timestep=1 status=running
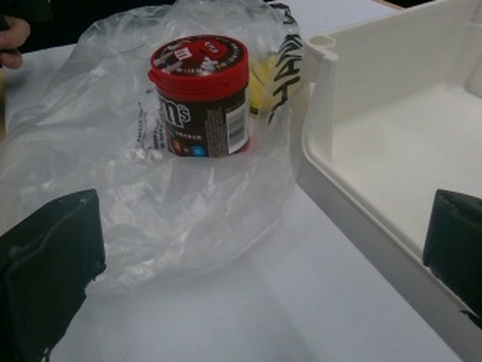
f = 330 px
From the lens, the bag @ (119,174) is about 19.7cm away.
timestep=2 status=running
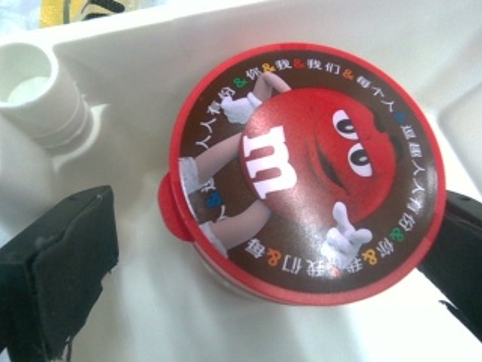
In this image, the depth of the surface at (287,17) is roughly 9.0cm.
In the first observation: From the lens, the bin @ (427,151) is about 24.7cm away.
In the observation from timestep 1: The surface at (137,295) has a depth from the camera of 17.4cm.
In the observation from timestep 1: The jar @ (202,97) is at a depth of 20.0cm.
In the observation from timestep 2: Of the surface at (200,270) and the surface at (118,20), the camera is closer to the surface at (118,20).
